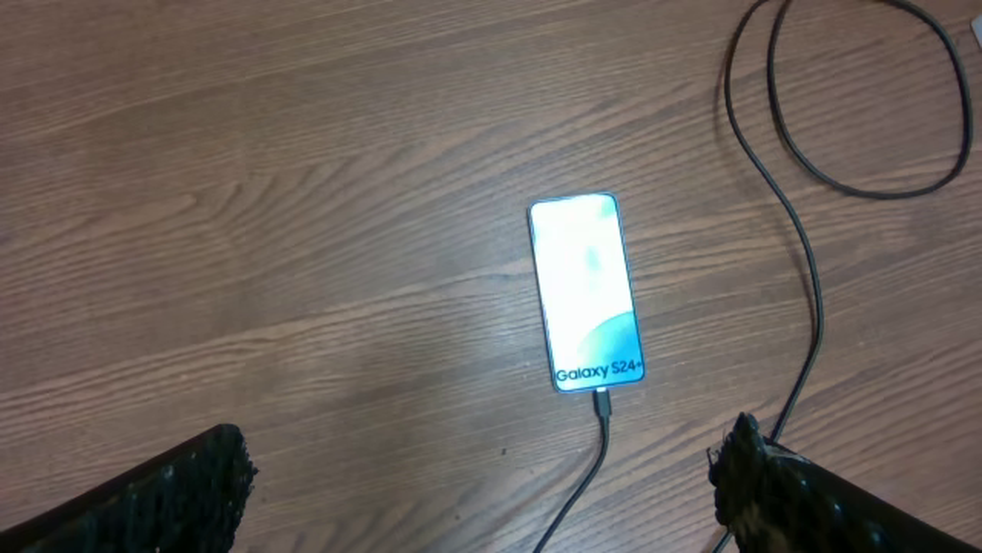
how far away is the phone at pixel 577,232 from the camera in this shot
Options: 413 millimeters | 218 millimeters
413 millimeters
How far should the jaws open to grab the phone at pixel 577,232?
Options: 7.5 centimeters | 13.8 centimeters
7.5 centimeters
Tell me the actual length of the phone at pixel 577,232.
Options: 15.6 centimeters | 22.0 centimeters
15.6 centimeters
